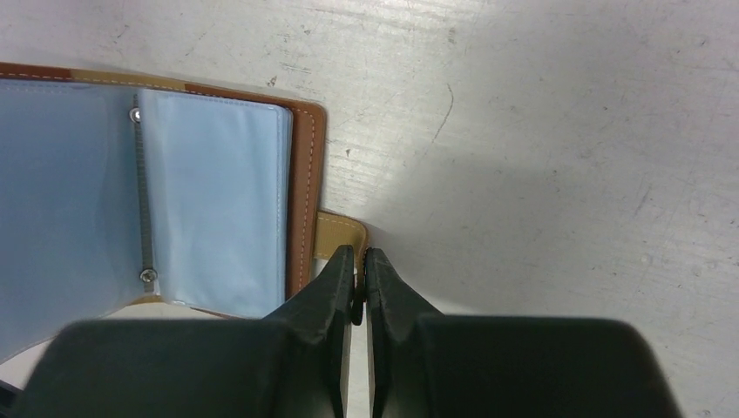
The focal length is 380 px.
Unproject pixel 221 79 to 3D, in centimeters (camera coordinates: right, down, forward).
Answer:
(-5.7, -5.0, 14.7)

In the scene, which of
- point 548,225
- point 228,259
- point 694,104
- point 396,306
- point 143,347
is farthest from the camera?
point 228,259

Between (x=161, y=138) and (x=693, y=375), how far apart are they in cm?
22.0

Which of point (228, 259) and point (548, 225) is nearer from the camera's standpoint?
point (548, 225)

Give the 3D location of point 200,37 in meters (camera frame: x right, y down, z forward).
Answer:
(-0.063, -0.065, 0.143)

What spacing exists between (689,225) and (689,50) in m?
0.054

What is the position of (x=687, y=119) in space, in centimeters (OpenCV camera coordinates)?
(9.3, -2.6, 10.8)

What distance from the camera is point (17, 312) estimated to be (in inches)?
4.97

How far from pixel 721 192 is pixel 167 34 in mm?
198

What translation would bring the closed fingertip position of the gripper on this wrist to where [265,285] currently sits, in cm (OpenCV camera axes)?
(-4.0, 1.4, 1.1)

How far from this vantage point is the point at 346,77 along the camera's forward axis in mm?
133

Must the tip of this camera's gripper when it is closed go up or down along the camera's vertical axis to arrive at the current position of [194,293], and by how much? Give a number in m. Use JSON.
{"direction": "down", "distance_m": 0.020}

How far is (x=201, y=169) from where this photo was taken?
149 millimetres

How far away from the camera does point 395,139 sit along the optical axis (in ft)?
0.446

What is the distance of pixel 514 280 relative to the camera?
0.143 m

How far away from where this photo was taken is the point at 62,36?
161 mm

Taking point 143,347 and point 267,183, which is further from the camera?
point 267,183

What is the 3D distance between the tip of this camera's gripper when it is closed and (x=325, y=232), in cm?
1.7

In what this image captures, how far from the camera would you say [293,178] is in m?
0.147

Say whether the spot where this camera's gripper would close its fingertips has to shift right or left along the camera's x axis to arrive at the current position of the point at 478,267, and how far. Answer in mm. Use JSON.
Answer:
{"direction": "right", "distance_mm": 46}

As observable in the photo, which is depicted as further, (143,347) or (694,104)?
(694,104)

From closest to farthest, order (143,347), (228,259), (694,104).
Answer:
(143,347) → (694,104) → (228,259)

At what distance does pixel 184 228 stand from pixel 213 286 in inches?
1.12

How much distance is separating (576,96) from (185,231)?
6.03 inches

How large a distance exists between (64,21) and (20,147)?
0.074 metres

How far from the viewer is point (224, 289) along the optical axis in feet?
0.539

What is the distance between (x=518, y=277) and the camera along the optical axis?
142mm
